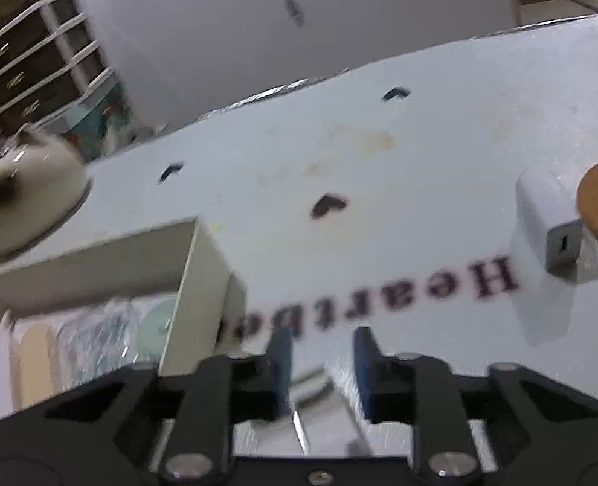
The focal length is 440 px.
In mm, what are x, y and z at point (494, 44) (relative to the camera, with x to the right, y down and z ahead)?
(227, -232, 453)

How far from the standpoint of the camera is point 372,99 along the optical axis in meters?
0.447

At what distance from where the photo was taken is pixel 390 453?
7.75 inches

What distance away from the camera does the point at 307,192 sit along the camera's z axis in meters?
0.366

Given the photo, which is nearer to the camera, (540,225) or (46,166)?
(540,225)

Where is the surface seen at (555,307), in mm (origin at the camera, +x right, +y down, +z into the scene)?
(136, 36, 210)

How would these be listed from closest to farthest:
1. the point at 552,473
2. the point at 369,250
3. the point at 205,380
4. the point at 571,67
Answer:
the point at 552,473 < the point at 205,380 < the point at 369,250 < the point at 571,67

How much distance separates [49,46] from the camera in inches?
36.52

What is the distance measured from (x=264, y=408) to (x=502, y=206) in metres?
0.242

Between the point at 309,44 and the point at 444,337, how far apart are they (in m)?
1.079

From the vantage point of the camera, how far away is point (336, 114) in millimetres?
448

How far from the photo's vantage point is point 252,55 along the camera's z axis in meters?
1.160

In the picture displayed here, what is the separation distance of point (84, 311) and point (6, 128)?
3.414 ft

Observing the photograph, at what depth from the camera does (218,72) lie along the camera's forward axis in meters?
1.194

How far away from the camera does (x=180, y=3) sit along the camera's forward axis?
106.8 centimetres

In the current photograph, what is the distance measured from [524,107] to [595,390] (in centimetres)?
26.6

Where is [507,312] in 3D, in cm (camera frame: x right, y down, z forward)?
(11.1, 3.8, 22.0)

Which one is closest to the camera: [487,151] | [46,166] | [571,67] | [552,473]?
[552,473]

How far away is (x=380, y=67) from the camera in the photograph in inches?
19.73

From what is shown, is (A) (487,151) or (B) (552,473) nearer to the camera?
(B) (552,473)

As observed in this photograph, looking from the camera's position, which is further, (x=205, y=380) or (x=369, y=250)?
(x=369, y=250)

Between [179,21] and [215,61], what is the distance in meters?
0.159

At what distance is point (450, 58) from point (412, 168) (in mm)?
206
